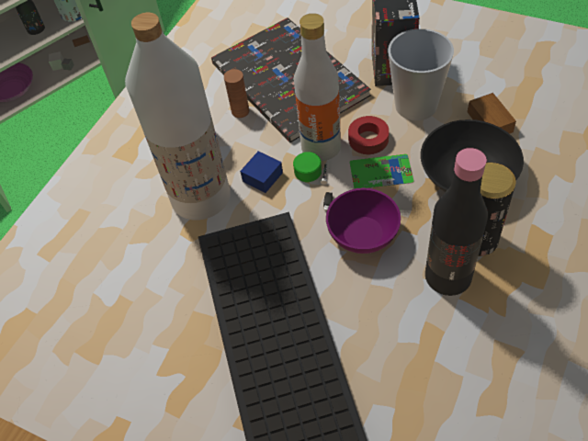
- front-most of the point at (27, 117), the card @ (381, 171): The card @ (381, 171).
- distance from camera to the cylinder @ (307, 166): 98.2 cm.
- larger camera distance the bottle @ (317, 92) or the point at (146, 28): The bottle @ (317, 92).
